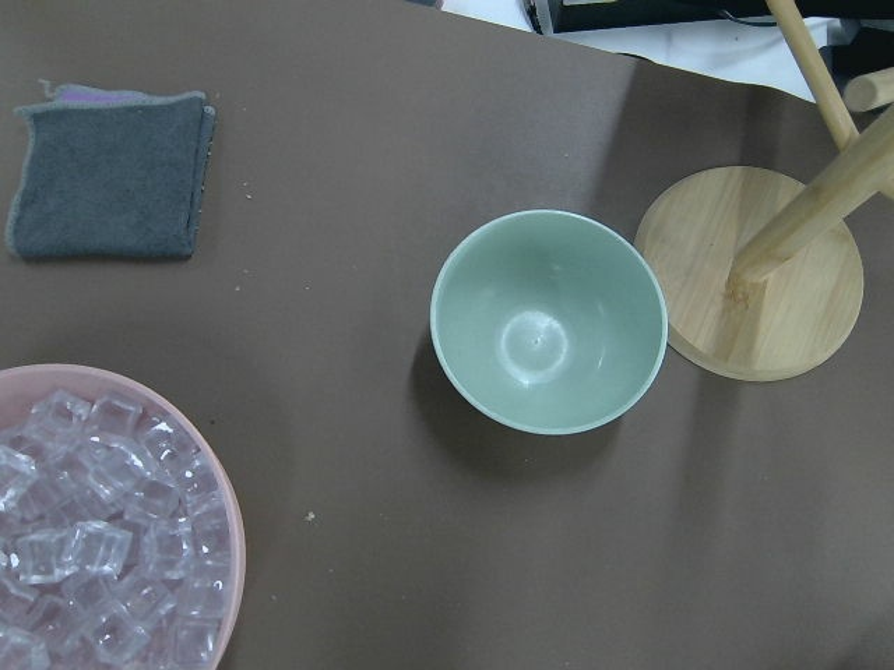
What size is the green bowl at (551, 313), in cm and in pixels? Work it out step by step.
Real span: about 13.4 cm
Edges: (430, 322), (667, 322)
Span in the image = 667 - 430 = 237 px
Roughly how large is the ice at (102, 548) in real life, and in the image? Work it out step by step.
Real span: about 3.0 cm
Edges: (69, 541), (126, 553)
Span in the image = sqrt((126 - 69)^2 + (553 - 541)^2) = 58 px
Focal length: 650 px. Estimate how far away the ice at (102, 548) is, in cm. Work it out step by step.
Distance = focal length * real span / span in the image = 650 * 3.0 / 58 = 33.6 cm
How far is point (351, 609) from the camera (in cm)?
37.4
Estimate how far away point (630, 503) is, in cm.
39.1
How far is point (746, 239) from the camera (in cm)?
42.9
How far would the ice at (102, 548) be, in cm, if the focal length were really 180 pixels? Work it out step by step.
Distance = focal length * real span / span in the image = 180 * 3.0 / 58 = 9.3 cm
